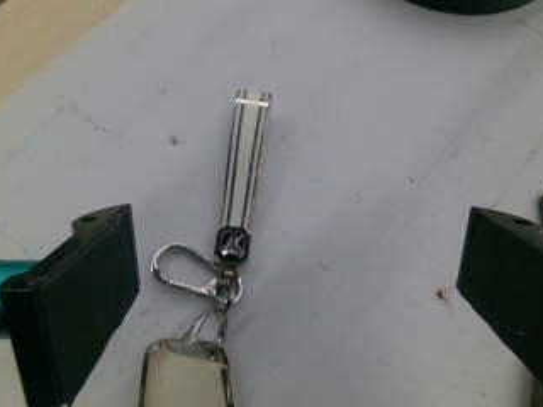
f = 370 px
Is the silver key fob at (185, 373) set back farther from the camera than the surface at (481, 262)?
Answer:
yes
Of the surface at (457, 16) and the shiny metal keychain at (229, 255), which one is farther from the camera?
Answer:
the surface at (457, 16)
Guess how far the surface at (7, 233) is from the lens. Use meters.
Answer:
0.182 m
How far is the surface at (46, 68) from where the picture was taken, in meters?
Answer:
0.212 m
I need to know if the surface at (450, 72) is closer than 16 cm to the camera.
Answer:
no
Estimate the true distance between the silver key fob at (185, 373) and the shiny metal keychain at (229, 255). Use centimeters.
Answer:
5.4 cm
